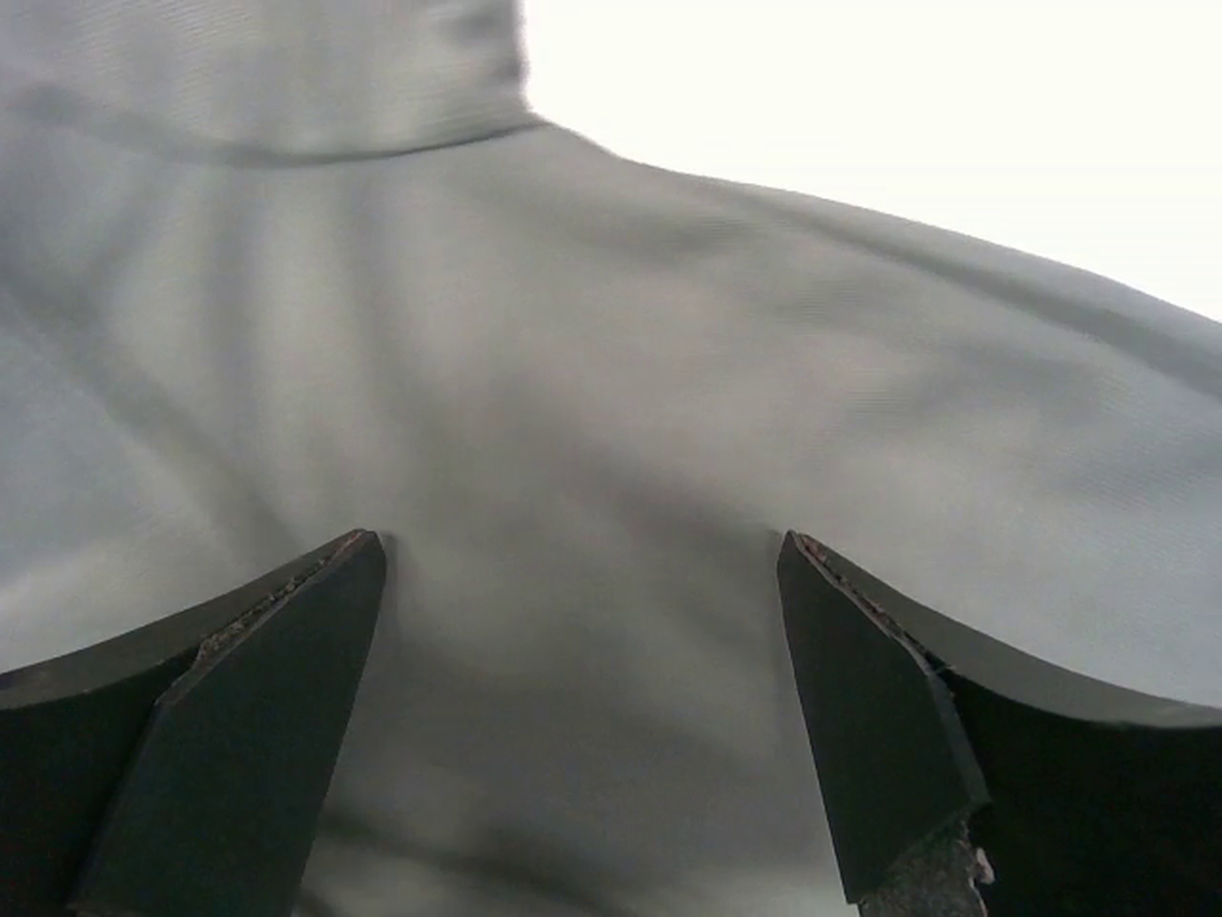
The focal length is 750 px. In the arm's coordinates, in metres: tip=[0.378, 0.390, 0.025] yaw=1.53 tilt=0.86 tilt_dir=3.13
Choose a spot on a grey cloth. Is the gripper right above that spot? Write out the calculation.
Grey cloth: pixel (325, 295)
Spot straight below the gripper: (582, 549)
Error right in the picture ≈ -0.053 m
Error up in the picture ≈ 0.052 m
Picture right, in the arm's axes = (cos(yaw), sin(yaw)) = (cos(1.53), sin(1.53)) = (0.041, 0.999)
Picture up, in the arm's axes = (-sin(yaw), cos(yaw)) = (-0.999, 0.041)
Move = error right * picture right + error up * picture up = -0.053 * (0.041, 0.999) + 0.052 * (-0.999, 0.041) = (-0.054, -0.051) m
New position = tip + move = (0.378, 0.390) + (-0.054, -0.051) = (0.324, 0.339) m
Distance to move = sqrt((-0.054)^2 + (-0.051)^2) = 0.074 m
Lined up (within 0.02 m)? 0.074 >= 0.02, so no
